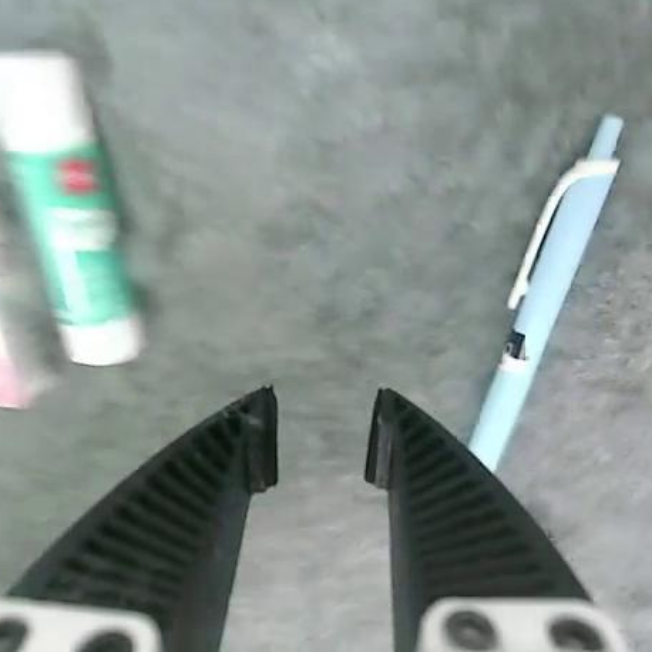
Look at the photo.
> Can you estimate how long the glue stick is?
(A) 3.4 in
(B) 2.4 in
A
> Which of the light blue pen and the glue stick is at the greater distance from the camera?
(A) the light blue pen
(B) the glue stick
A
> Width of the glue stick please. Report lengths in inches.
1.0 in
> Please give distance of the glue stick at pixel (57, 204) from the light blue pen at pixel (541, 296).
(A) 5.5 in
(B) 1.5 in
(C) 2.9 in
A
